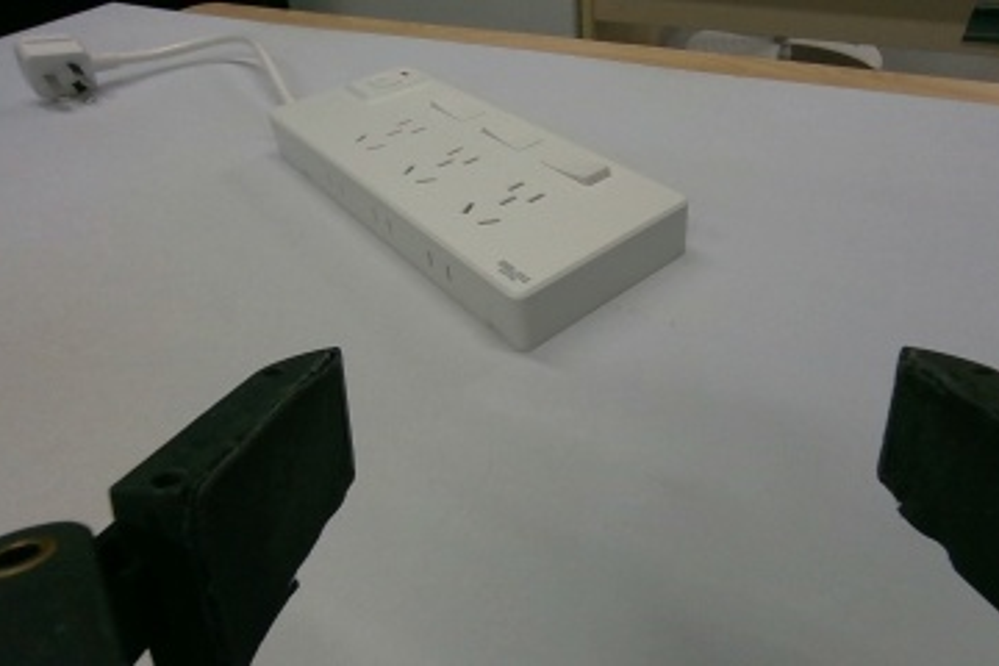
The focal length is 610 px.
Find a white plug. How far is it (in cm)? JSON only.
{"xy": [54, 59], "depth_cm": 38.1}
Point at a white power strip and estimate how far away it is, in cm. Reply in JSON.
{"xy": [531, 226], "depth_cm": 22.1}
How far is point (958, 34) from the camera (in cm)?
118.0
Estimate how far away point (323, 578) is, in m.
0.15
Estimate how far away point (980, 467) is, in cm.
7.6
